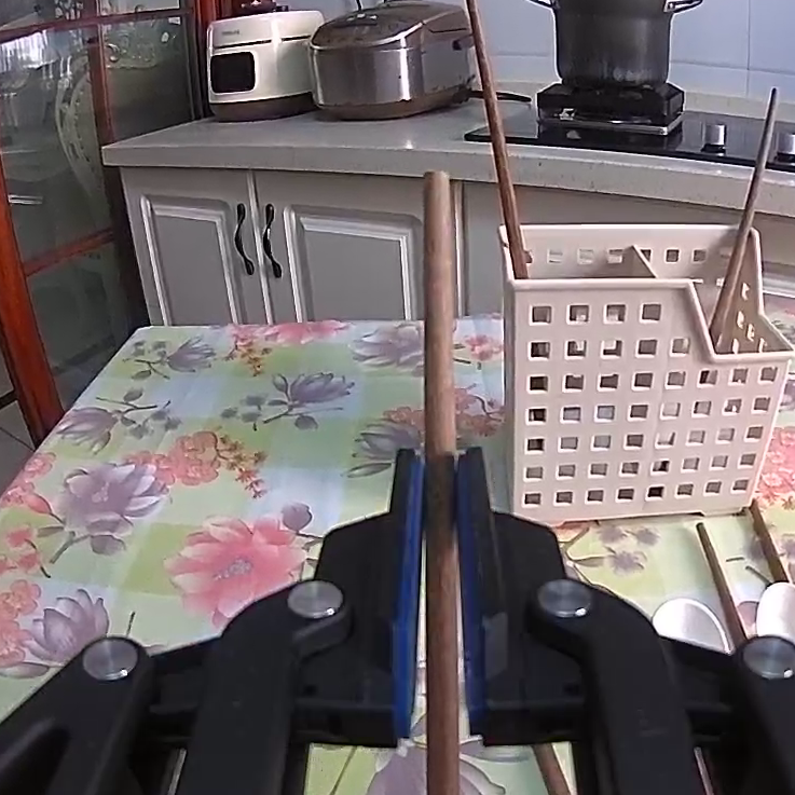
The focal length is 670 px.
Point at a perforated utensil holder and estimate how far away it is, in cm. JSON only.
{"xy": [639, 396], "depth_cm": 31.2}
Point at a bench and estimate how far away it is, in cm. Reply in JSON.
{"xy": [99, 462], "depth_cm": 41.3}
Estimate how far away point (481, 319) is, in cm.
60.2
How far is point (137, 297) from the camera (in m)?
1.570
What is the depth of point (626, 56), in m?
0.945
